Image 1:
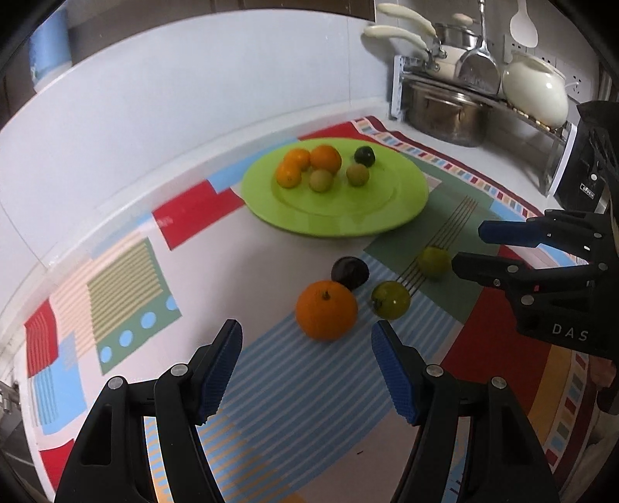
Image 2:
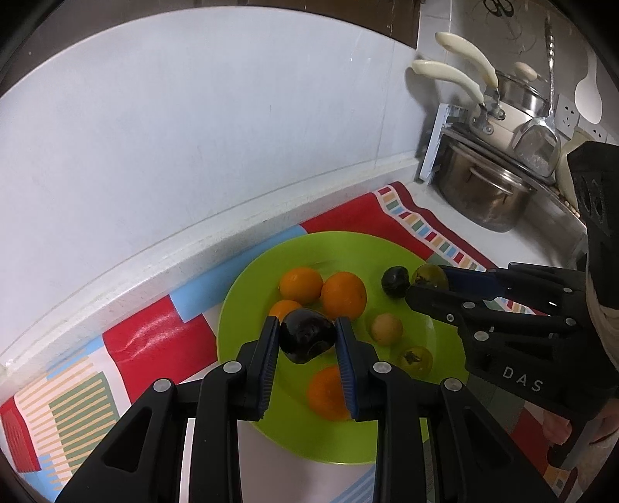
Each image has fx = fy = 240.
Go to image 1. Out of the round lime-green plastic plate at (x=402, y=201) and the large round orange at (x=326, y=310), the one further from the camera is the round lime-green plastic plate.
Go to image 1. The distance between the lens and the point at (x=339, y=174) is eleven inches.
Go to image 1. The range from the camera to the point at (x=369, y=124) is sixteen inches.
